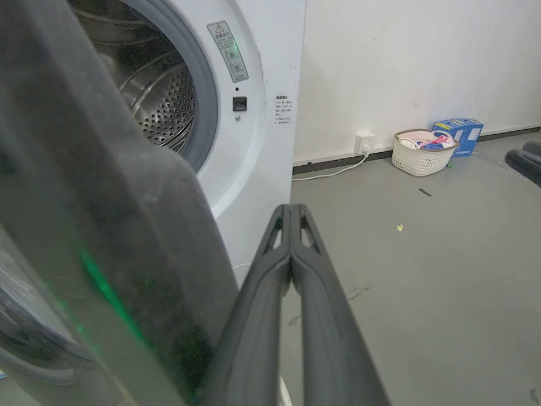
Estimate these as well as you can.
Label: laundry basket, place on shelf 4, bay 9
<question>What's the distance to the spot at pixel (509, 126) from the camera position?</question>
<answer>1.62 metres</answer>
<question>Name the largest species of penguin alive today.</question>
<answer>The emperor penguin</answer>
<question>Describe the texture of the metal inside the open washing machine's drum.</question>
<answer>Dotted with small holes</answer>
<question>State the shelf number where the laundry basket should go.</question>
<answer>Shelf 4</answer>
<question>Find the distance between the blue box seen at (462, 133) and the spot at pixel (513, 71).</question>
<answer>0.49 metres</answer>
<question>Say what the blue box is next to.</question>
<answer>The blue box is next to a white basket.</answer>
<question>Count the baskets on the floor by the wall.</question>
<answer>One</answer>
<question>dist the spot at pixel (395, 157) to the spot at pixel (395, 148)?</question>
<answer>0.05 metres</answer>
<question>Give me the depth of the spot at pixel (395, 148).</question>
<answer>1.30 metres</answer>
